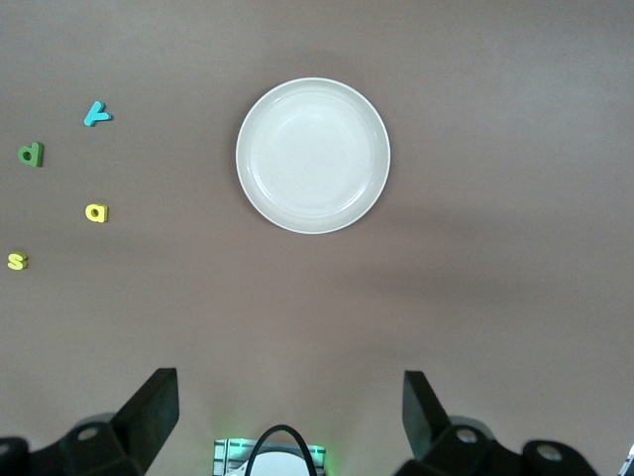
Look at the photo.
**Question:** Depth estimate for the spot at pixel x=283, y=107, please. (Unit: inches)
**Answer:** From the viewpoint of this photo, the spot at pixel x=283, y=107 is 19.1 inches away.

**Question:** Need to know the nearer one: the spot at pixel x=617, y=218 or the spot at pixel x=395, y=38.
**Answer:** Measured from the camera, the closer of the spot at pixel x=617, y=218 and the spot at pixel x=395, y=38 is the spot at pixel x=395, y=38.

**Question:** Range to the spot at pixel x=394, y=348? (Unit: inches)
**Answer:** The spot at pixel x=394, y=348 has a depth from the camera of 24.3 inches.

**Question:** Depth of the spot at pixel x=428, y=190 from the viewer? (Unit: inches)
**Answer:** The spot at pixel x=428, y=190 appears at a camera distance of 21.0 inches.

